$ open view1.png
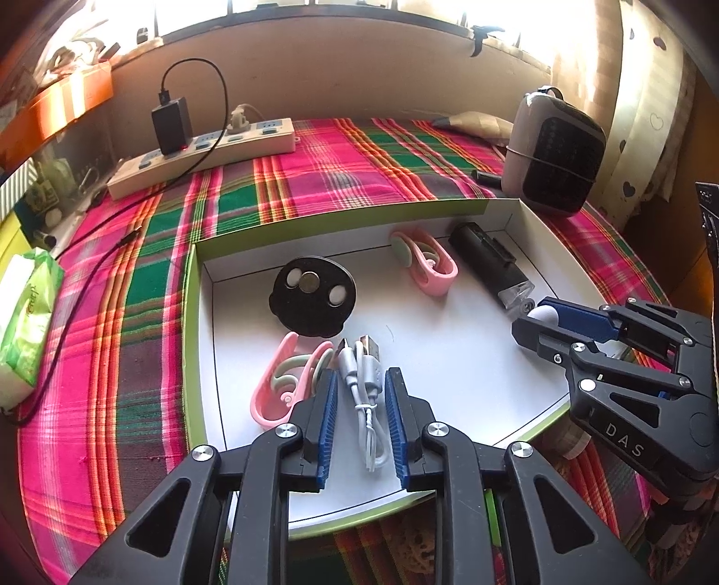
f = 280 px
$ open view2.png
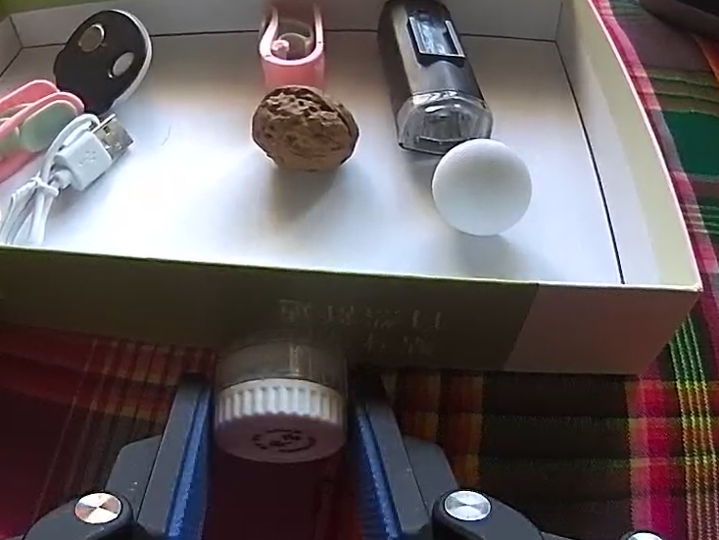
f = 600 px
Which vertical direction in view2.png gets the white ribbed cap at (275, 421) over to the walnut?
Up
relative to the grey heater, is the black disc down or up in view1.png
Down
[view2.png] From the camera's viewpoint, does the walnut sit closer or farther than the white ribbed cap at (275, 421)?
Farther
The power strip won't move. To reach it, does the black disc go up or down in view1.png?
Up
